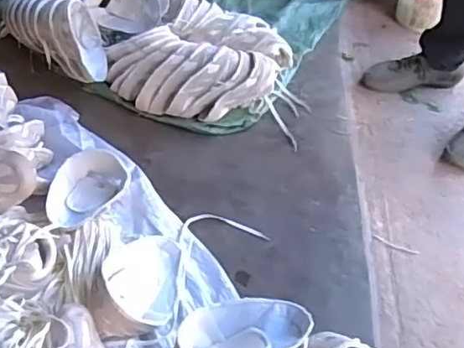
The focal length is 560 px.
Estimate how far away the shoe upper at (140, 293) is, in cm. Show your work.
Endpoints: (136, 238), (136, 336)
Physical size ≈ 17.8 cm
Size in the image = 336 - 238 = 98 px
Distance from the camera = focal length * physical size / size in the image = 560 * 17.8 / 98 = 101.7 cm
